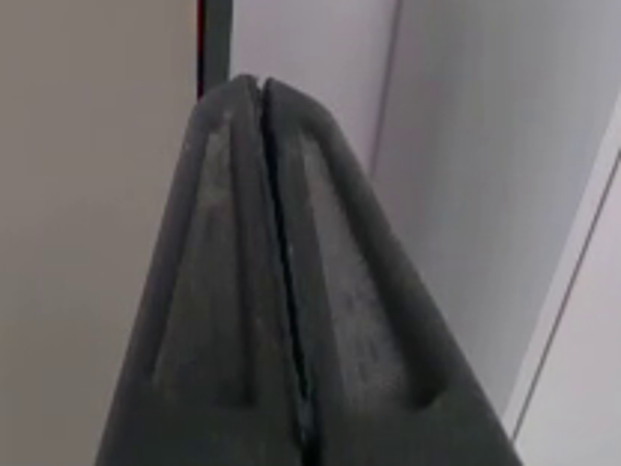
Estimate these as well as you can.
[request] Is the spot at pixel column 73, row 34 nearer the camera than the spot at pixel column 553, row 129 is? Yes or no?
[reply] Yes.
[request] How far does the spot at pixel column 610, row 258 lie from the point of view of this shot (meters)?
[reply] It's about 0.488 meters away.
[request] Is the spot at pixel column 28, row 374 less than 0.29 meters out from the lens? Yes or no?
[reply] No.
[request] Using depth, how far is the spot at pixel column 610, row 258 from the spot at pixel column 553, row 129 (meters)?
[reply] About 0.066 meters apart.
[request] Judging from the image, how far is the spot at pixel column 28, row 374 from the spot at pixel column 437, row 207 (meters)?
[reply] It's about 0.291 meters.
[request] How far does the camera sit from the spot at pixel column 341, row 25 (meters)?
[reply] I'd say 0.705 meters.
[request] How much distance separates the camera from the spot at pixel column 437, row 207 (meters)?
[reply] 0.646 meters or so.
[request] Range to the spot at pixel column 425, row 249 (meters)?
[reply] Around 0.672 meters.
